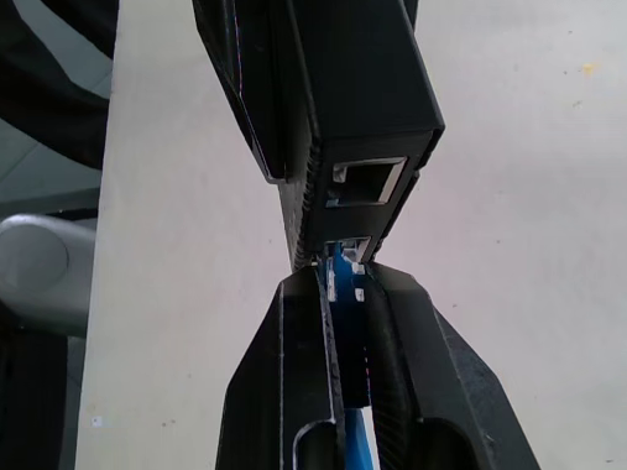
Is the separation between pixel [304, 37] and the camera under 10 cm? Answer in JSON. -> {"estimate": true}
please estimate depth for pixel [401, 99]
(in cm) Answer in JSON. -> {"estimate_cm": 6.7}
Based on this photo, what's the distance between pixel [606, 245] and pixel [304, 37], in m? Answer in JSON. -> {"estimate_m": 0.183}
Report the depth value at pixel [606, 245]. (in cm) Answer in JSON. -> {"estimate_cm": 20.2}
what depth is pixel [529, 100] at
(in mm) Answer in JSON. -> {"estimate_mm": 233}
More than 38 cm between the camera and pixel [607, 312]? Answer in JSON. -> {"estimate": false}
